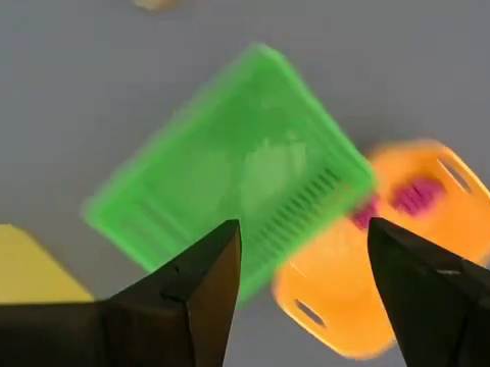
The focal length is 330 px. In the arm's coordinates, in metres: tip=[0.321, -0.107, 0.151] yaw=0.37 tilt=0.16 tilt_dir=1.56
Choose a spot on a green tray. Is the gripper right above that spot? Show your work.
Green tray: at (251, 159)
Spot straight below the gripper: (273, 165)
Gap right in the picture ≈ -0.017 m
Gap up in the picture ≈ 0.004 m
Picture right, in the arm's axes = (cos(yaw), sin(yaw)) = (cos(0.37), sin(0.37)) = (0.932, 0.362)
Picture up, in the arm's axes = (-sin(yaw), cos(yaw)) = (-0.362, 0.932)
Move = gap right · picture right + gap up · picture up = -0.017 · (0.932, 0.362) + 0.004 · (-0.362, 0.932) = (-0.017, -0.002) m
New position = tip + move = (0.321, -0.107) + (-0.017, -0.002) = (0.304, -0.109) m
Distance to move = √((-0.017)² + (-0.002)²) = 0.017 m
Lined up (within 0.02 m)? 0.017 < 0.02, so yes
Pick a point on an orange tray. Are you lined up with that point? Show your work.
Orange tray: at (327, 296)
Spot straight below the gripper: (273, 165)
Gap right in the picture ≈ 0.048 m
Gap up in the picture ≈ -0.116 m
Picture right, in the arm's axes = (cos(yaw), sin(yaw)) = (cos(0.37), sin(0.37)) = (0.932, 0.362)
Picture up, in the arm's axes = (-sin(yaw), cos(yaw)) = (-0.362, 0.932)
Move = gap right · picture right + gap up · picture up = 0.048 · (0.932, 0.362) + (-0.116) · (-0.362, 0.932) = (0.087, -0.091) m
New position = tip + move = (0.321, -0.107) + (0.087, -0.091) = (0.408, -0.198) m
Distance to move = √(0.087² + (-0.091)²) = 0.126 m
Lined up (within 0.02 m)? 0.126 ≥ 0.02, so no
